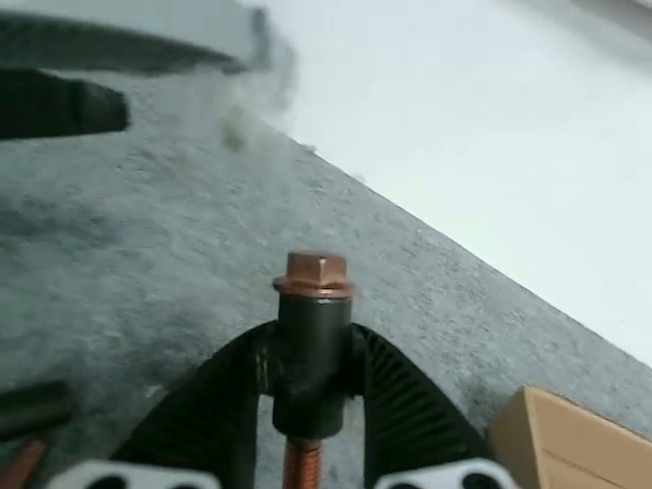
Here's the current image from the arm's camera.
Along the optical axis, what's the offset from the sleeve @ 311,321 to the box @ 571,443?
16.4 cm
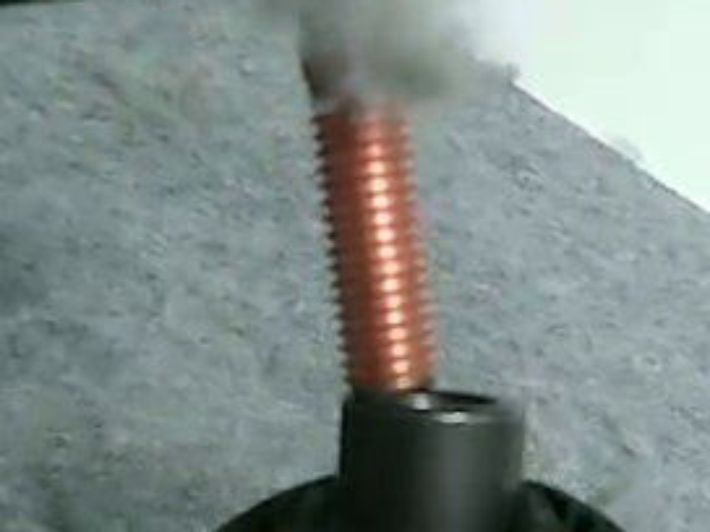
Along the optical axis, what's the offset from pixel 22,131 to pixel 432,165?
6.9 cm
